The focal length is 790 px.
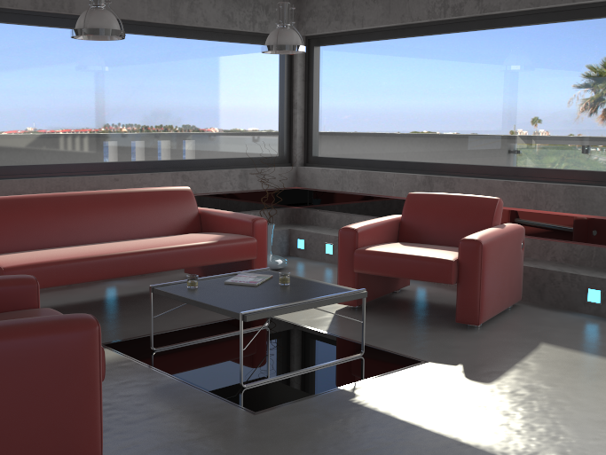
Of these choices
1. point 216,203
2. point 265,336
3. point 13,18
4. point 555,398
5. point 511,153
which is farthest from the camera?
point 216,203

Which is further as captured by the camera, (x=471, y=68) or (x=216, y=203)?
(x=216, y=203)

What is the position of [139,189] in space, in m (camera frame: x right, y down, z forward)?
(-1.45, -0.34, 6.91)

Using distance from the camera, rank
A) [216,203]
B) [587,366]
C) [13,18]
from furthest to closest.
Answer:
[216,203], [13,18], [587,366]

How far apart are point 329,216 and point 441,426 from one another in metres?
5.05

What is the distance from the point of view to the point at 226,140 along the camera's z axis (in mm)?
8625

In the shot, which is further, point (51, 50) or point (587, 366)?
point (51, 50)

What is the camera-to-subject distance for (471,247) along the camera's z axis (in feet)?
18.7

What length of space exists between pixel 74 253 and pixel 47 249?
40 centimetres

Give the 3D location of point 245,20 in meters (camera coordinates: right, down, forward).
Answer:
(-0.62, -2.23, 8.44)

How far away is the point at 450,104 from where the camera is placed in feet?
25.6

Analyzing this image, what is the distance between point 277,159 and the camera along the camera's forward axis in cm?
909

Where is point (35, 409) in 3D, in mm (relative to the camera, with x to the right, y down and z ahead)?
(-1076, 734, 3109)

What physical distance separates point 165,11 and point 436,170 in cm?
312

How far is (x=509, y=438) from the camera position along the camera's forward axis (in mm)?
3815

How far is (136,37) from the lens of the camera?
25.3 feet

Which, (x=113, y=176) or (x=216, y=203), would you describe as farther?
(x=216, y=203)

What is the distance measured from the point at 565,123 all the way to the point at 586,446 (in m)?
3.85

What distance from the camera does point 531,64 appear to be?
23.5 ft

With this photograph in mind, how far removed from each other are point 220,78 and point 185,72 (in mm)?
458

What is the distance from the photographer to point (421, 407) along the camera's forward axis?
165 inches

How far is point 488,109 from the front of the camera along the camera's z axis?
750 cm

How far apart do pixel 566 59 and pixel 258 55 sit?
3.38 m
